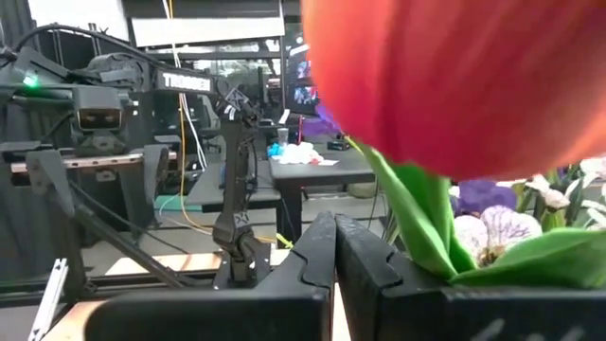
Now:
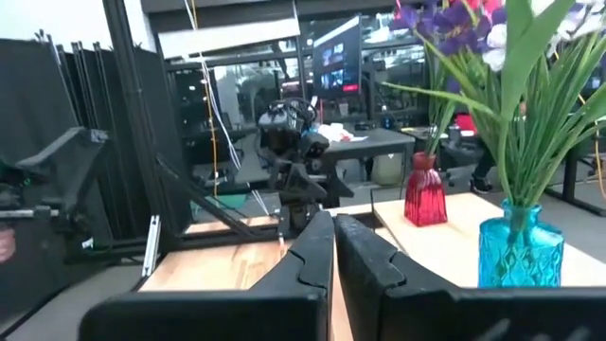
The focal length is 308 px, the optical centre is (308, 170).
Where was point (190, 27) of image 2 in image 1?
[164, 16]
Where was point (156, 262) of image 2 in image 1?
[55, 318]
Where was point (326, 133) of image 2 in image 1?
[293, 153]
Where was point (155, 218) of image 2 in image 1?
[61, 261]
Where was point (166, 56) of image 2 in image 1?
[138, 44]
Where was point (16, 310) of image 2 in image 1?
out of view
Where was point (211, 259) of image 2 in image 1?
hidden
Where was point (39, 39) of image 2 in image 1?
out of view
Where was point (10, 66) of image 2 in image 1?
out of view
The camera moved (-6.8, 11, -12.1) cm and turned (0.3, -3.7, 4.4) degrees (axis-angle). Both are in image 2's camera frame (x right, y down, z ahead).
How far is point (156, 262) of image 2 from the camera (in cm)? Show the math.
Match in image 1: (55, 318)
Lens distortion: small
Corrected for the turn = (55, 318) rotated by (-0.3, 3.7, -4.4) degrees = (97, 330)
Parallax in y = 330 - 262 = 68 px
Pixels from centre = 330 - 170 = 160 px
Depth = (focal length * move down - pixels from centre * move ahead) / parallax = (308 * 11 - 160 * (-12.1)) / 68 = (3388 - (-1936)) / 68 = 5324 / 68 = 78.3 cm
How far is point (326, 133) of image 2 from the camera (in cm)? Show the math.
Match in image 1: (293, 153)
Lens distortion: small
Corrected for the turn = (293, 153) rotated by (-0.3, 3.7, -4.4) degrees = (312, 155)
Parallax in y = 155 - 133 = 22 px
Pixels from centre = 155 - 170 = -15 px
Depth = (focal length * move down - pixels from centre * move ahead) / parallax = (308 * 11 - (-15) * (-12.1)) / 22 = (3388 - 181.5) / 22 = 3206.5 / 22 = 145.8 cm
